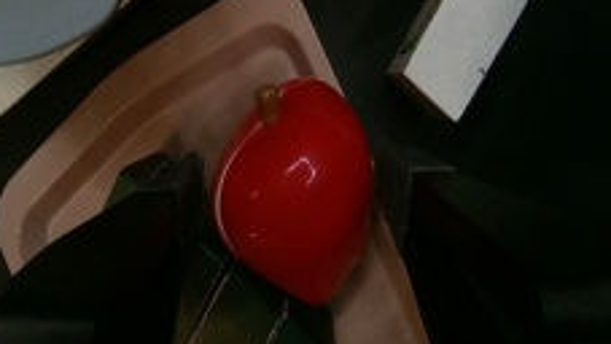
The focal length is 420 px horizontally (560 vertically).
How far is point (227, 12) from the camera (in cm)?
16.1
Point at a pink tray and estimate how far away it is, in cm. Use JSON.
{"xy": [114, 151], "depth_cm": 17.8}
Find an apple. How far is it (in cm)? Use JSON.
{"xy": [294, 184], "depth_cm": 12.1}
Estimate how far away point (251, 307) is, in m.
0.138
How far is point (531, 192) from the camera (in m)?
0.158
